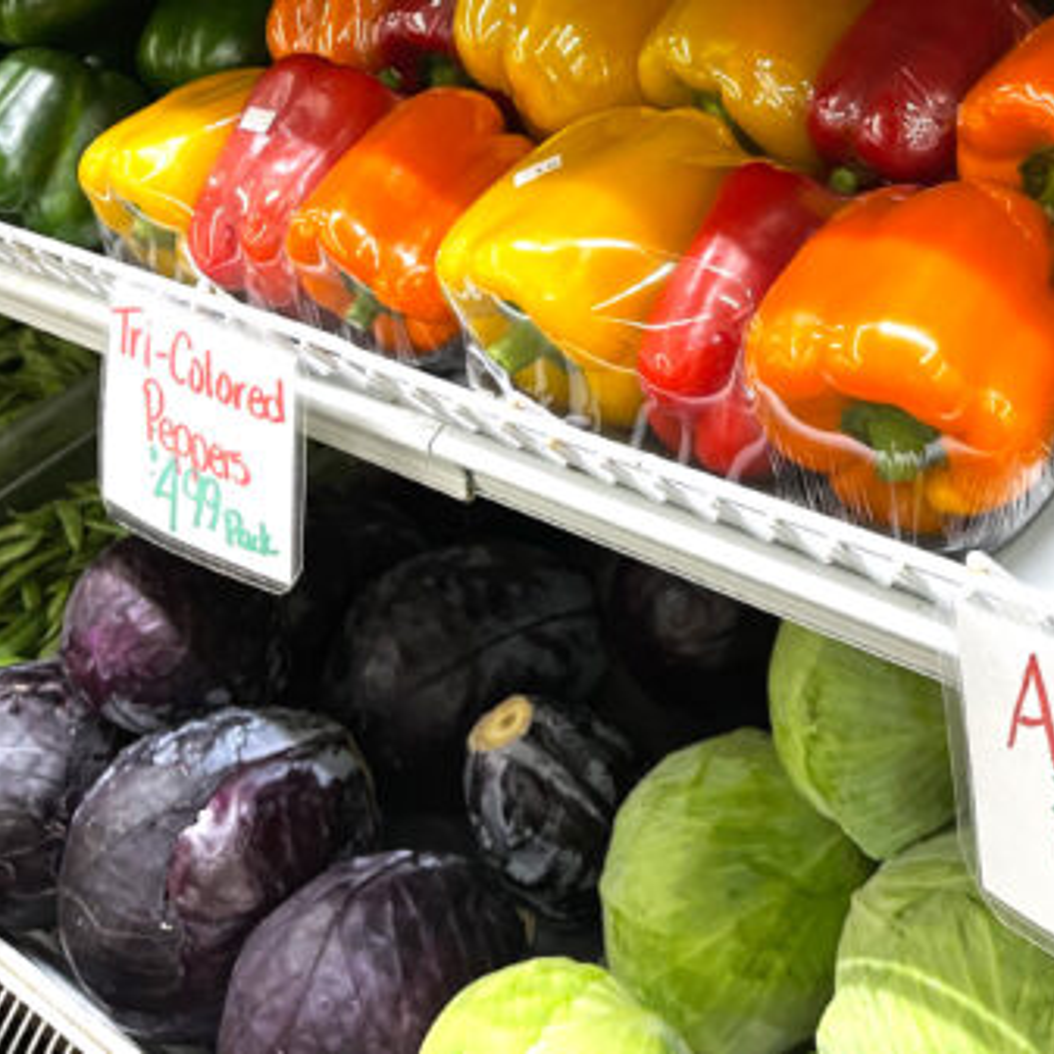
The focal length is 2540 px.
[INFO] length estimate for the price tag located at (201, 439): 11.2 centimeters
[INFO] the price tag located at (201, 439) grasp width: 7.0 centimeters
